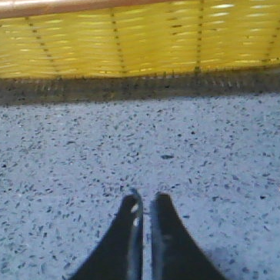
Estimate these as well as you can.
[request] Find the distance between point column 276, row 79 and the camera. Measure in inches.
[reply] about 9.4 in
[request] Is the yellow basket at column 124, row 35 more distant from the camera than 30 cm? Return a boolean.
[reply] false
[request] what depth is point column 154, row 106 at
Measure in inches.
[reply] about 9.1 in
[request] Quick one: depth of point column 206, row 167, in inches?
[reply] about 7.4 in
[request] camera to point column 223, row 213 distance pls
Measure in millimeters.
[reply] about 167 mm
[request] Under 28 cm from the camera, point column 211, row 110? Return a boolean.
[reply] true
